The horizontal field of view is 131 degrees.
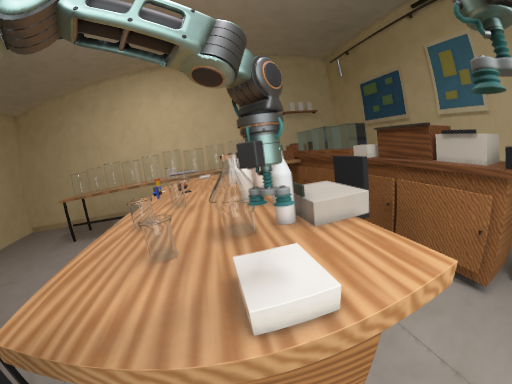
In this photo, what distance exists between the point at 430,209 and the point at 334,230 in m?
1.382

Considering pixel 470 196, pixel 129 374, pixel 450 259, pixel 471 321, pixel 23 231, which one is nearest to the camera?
pixel 129 374

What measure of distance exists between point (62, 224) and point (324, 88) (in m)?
8.240

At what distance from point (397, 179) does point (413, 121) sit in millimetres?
2431

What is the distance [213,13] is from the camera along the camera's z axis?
2.906 m

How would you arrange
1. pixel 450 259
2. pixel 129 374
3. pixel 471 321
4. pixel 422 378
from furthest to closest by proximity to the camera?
pixel 471 321 > pixel 422 378 > pixel 450 259 > pixel 129 374

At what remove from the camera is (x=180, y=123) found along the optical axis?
498.8 centimetres

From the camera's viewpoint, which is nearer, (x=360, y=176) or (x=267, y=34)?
(x=360, y=176)

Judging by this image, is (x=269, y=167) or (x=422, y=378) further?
(x=422, y=378)

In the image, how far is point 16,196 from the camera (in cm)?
378.2

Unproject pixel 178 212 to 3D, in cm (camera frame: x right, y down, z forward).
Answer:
(-39.8, 10.5, 110.3)

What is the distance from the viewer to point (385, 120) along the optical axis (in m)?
3.834

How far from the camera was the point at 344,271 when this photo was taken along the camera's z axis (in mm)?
407

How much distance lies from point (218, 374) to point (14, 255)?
5.577 m

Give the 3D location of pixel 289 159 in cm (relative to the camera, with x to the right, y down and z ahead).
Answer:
(62.5, -60.6, 412.8)

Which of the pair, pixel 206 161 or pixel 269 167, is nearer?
pixel 269 167

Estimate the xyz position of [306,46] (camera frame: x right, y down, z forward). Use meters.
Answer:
(1.249, -3.600, 4.657)

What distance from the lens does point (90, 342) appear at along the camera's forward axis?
0.790 feet

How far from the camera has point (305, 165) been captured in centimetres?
383.2

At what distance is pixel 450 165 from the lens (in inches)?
45.88

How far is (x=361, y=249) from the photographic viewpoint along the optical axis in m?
0.480

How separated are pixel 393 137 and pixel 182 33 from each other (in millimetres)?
2224

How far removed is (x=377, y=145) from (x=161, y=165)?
15.066 ft
